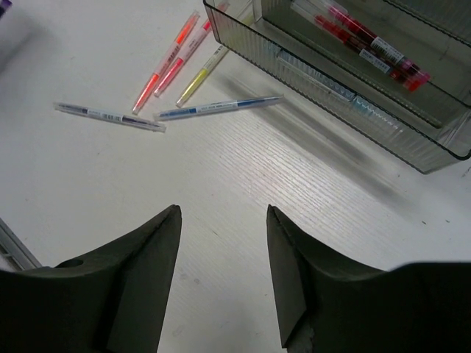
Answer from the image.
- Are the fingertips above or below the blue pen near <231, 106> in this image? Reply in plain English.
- The fingertips appear below the blue pen near <231, 106> in the image.
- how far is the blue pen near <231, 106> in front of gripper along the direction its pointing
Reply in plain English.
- Roughly 192 mm.
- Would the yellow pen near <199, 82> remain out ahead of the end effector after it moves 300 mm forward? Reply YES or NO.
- NO
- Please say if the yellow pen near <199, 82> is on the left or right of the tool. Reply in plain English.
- Left, as far as I can tell.
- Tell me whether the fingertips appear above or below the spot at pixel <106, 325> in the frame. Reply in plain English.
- In the frame, the fingertips are above the spot at pixel <106, 325>.
